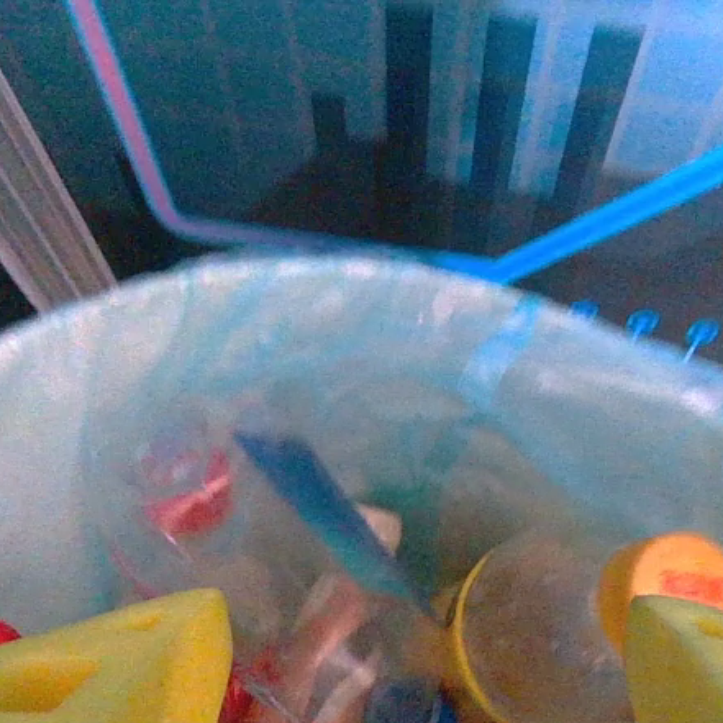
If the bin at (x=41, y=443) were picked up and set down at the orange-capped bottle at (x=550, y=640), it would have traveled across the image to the right.
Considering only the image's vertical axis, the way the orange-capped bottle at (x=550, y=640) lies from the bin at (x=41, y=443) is down.
